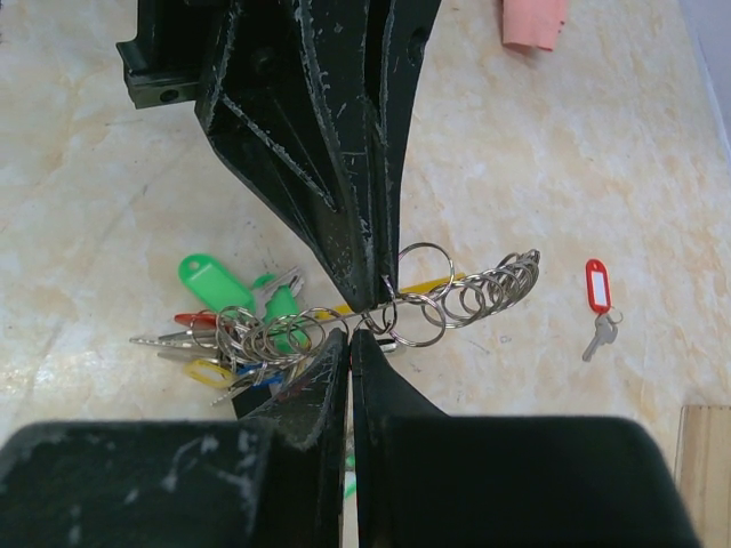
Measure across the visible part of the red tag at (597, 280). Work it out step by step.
Real size ≈ 4.9 cm
Opposite edges: (595, 259), (601, 313)
Apparent size = sqrt((601 - 595)^2 + (313 - 259)^2) = 54 px
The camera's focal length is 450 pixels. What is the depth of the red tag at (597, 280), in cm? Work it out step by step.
Depth = focal length * real size / apparent size = 450 * 4.9 / 54 = 40.8 cm
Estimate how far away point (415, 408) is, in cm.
8.3
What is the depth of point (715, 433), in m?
0.363
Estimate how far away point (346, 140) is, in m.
0.117
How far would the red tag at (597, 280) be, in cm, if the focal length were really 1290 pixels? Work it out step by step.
Depth = focal length * real size / apparent size = 1290 * 4.9 / 54 = 117.1 cm
